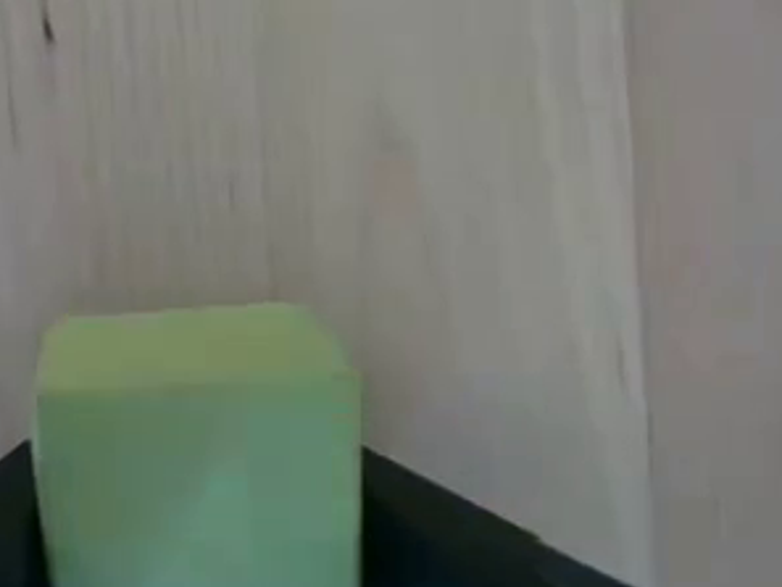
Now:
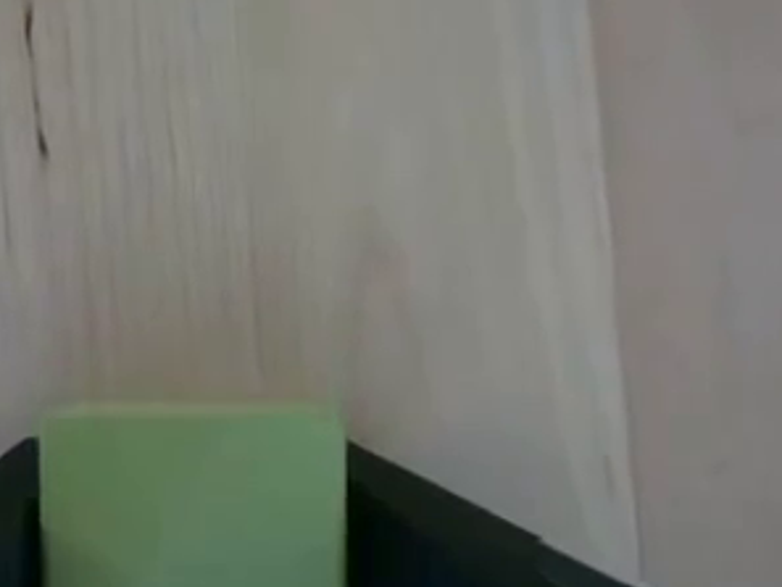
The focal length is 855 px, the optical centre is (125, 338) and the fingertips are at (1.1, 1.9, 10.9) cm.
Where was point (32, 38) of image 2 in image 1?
out of view
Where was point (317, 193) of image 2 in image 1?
[328, 80]
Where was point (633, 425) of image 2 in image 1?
[647, 315]
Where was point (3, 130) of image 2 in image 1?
[7, 15]
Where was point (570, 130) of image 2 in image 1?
[594, 8]
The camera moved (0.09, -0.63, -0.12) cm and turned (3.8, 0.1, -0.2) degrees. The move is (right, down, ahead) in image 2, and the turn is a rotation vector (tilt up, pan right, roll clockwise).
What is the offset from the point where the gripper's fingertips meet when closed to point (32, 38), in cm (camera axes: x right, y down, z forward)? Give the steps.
Same point in image 1: out of view, so can't triangulate
Estimated depth: about 11.1 cm
Right of the camera = (x - centre x) * depth / focal length = (32 - 125) * 11.1 / 855 = -1.2 cm
Down from the camera = (y - centre y) * depth / focal length = (38 - 338) * 11.1 / 855 = -3.9 cm
From the fingertips = (right, down, depth) - fingertips = (-1.2, -3.9, 11.1) - (1.1, 1.9, 10.9) = (-2.3, -5.8, 0.2) cm
Between the fingers? no
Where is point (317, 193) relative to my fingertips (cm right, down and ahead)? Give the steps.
Same point in image 1: (328, 80)
Lens distortion: small
Without the rotation = (328, 80) rotated by (-3.8, -0.1, 0.2) degrees = (324, 142)
Disparity in y = 142 - 193 = -51 px
Pixels from centre = 142 - 338 = -196 px
Depth = (focal length * move down - pixels from centre * move ahead) / disparity = (855 * (-0.63) - (-196) * (-0.12)) / (-51) = (-538.65 - 23.52) / (-51) = -562.17 / (-51) = 11.0 cm
Right of the camera = (x - centre x) * depth / focal length = (317 - 125) * 11.0 / 855 = 2.5 cm
Down from the camera = (y - centre y) * depth / focal length = (193 - 338) * 11.0 / 855 = -1.9 cm
From the fingertips = (right, down, depth) - fingertips = (2.5, -1.9, 11.0) - (1.1, 1.9, 10.9) = (1.4, -3.8, 0.1) cm
Between the fingers? no
